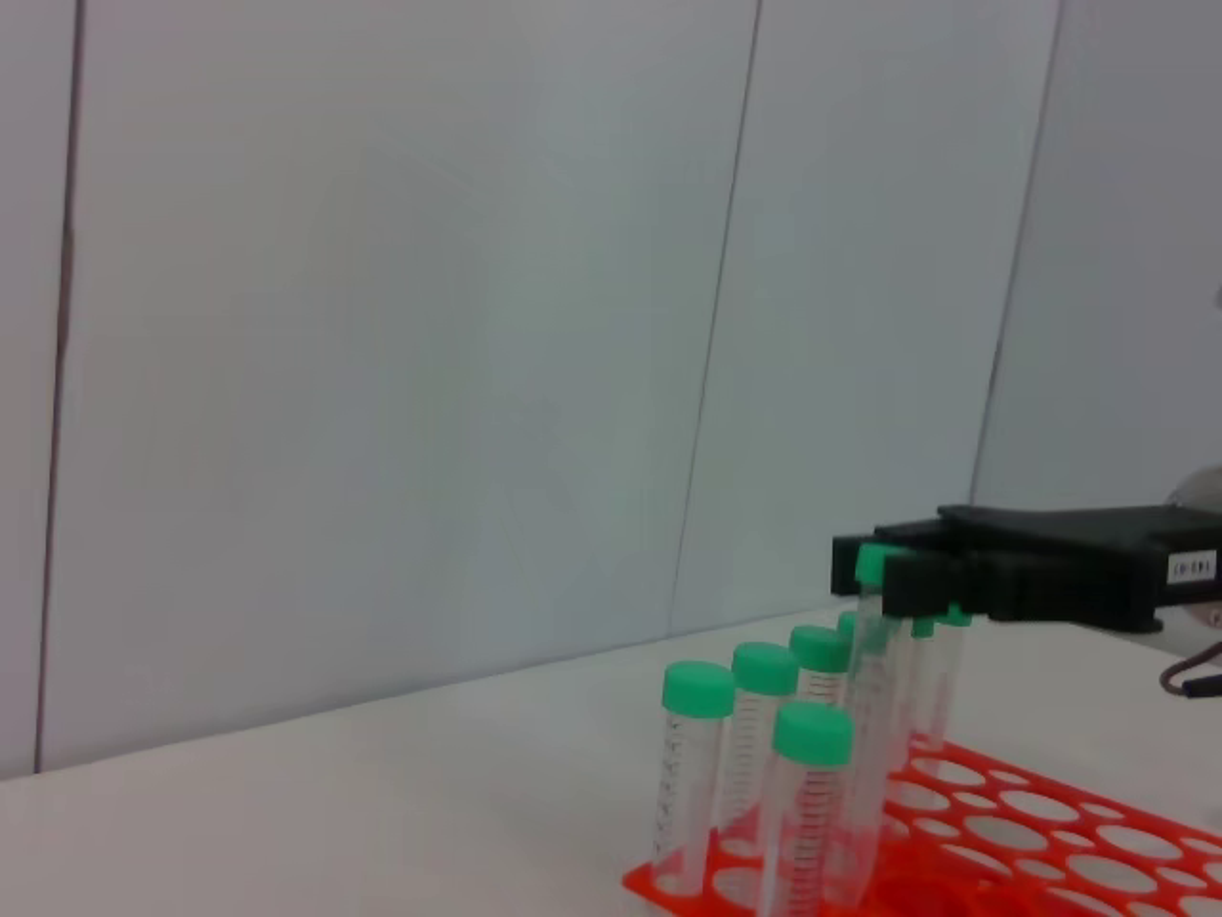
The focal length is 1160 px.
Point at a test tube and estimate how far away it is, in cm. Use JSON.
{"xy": [766, 667], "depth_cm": 36.3}
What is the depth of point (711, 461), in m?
0.767
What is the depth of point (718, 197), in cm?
72.0
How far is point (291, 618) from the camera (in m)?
0.563
